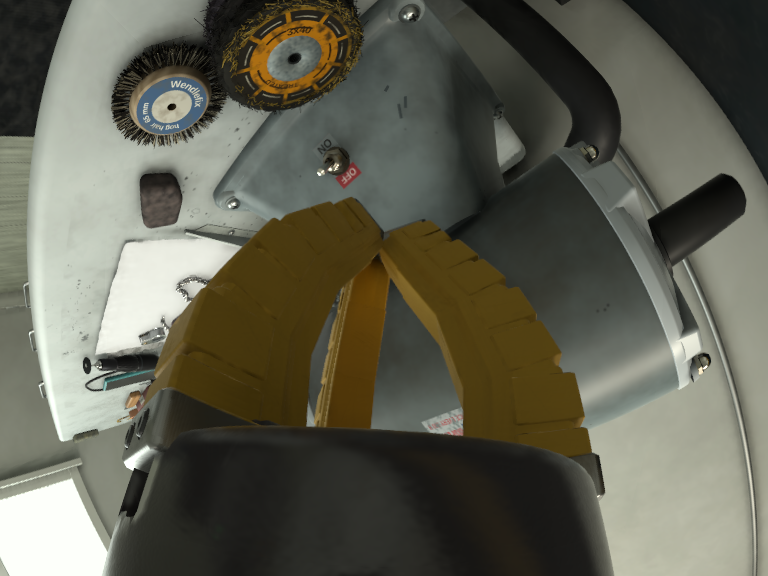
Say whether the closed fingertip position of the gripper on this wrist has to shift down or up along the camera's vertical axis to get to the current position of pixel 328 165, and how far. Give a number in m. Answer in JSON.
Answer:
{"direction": "up", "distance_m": 0.057}

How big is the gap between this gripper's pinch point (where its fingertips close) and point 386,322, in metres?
0.087

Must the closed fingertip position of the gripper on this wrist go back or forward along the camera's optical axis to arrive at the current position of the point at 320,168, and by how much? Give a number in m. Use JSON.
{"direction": "forward", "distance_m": 0.057}

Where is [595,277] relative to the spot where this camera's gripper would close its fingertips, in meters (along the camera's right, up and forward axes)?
(0.097, -0.010, 0.004)

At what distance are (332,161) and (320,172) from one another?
0.061 ft

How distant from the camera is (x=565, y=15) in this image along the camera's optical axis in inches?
17.80

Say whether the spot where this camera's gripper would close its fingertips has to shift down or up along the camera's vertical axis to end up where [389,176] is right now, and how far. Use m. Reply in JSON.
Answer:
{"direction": "up", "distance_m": 0.052}

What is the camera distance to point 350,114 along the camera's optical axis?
199mm

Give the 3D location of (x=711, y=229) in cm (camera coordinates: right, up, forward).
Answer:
(20.5, 3.7, 15.3)

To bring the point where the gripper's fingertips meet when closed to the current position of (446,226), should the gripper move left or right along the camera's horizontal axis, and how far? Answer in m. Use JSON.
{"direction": "right", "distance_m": 0.040}

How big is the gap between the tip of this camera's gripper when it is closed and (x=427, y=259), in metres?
0.031

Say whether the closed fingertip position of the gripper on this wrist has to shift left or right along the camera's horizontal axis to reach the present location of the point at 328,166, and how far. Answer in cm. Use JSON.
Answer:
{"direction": "left", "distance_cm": 3.0}

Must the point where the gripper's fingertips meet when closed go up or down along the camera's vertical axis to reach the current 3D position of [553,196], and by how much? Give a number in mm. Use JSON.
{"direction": "up", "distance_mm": 31}

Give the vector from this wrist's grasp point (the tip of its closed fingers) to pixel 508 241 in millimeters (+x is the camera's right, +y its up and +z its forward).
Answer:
(66, 8, 37)

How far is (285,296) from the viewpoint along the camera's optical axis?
6.7cm

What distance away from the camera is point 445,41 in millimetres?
200

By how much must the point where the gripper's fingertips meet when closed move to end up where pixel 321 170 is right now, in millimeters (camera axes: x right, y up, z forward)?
(-33, 52, 57)

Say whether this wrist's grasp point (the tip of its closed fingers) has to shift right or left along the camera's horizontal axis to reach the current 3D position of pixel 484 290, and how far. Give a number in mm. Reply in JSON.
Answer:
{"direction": "right", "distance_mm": 30}
